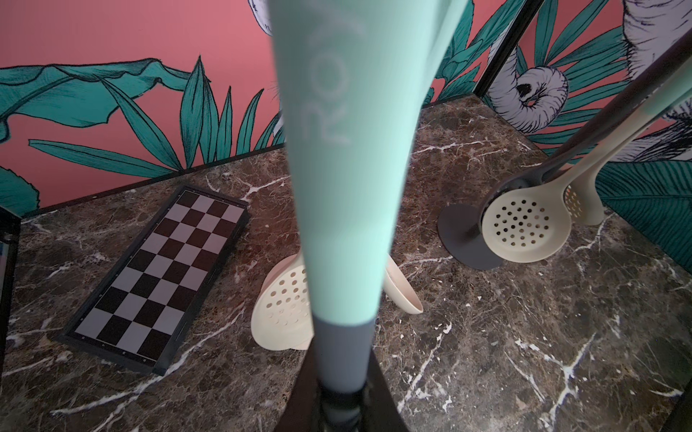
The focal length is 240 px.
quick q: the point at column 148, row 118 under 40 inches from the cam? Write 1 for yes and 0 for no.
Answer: 1
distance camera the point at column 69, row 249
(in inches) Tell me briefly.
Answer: From the lens, the point at column 69, row 249 is about 15 inches away.
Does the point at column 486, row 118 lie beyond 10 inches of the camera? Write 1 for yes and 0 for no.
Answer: 1
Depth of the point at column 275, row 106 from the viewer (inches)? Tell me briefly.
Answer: The range from the camera to the point at column 275, row 106 is 20 inches.
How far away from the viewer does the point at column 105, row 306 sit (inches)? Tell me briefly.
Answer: The point at column 105, row 306 sits 12 inches from the camera.
